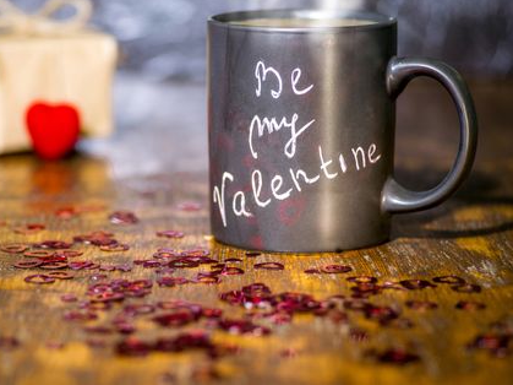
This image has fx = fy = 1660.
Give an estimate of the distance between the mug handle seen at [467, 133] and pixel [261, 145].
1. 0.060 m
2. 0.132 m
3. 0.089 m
3
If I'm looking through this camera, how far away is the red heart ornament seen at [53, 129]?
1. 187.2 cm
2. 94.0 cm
2
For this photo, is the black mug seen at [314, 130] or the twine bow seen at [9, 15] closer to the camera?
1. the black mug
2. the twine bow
1
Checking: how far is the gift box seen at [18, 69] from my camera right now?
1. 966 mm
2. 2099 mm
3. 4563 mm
1
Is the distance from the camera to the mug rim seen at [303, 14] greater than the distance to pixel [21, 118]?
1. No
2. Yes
1
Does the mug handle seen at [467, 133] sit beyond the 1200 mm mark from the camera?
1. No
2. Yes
1
